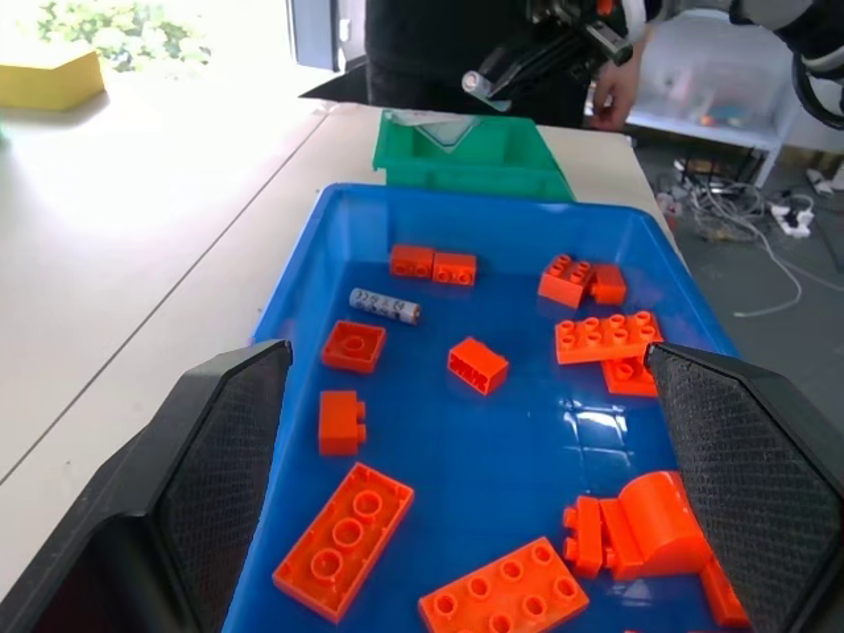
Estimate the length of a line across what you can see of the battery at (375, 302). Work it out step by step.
Physical size ≈ 4.8 cm
Edge pixels: (349, 295), (419, 315)
Size in the image = √((419 − 349)² + (315 − 295)²) = 73 px
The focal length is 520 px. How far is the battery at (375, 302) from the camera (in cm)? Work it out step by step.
Distance = focal length × physical size / size in the image = 520 × 4.8 / 73 = 34.2 cm
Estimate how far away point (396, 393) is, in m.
0.291
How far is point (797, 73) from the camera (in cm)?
37.4
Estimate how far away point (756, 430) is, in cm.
7.0
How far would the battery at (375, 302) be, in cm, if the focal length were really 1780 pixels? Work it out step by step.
Distance = focal length × physical size / size in the image = 1780 × 4.8 / 73 = 117.0 cm
